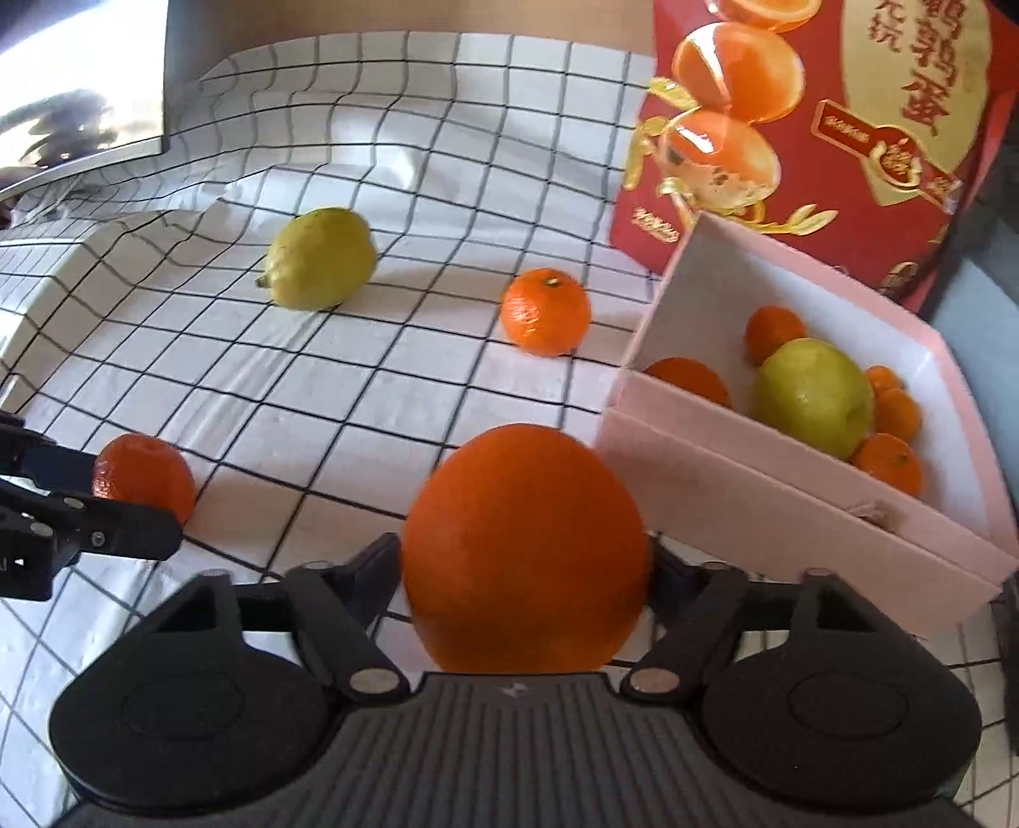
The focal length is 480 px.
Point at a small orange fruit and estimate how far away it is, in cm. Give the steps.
Position in the image: (546, 309)
Edge pixels: (505, 292), (585, 332)
Size in the image = sqrt((585 - 505)^2 + (332 - 292)^2) = 89 px
Physical size: about 4.5 cm
Distance from the camera = focal length * physical size / size in the image = 480 * 4.5 / 89 = 24.3 cm
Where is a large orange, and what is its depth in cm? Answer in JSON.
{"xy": [525, 556], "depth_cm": 9.3}
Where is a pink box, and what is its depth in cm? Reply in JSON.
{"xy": [730, 487], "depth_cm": 14.9}
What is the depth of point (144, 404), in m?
0.196
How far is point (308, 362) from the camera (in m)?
0.227
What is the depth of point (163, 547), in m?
0.125
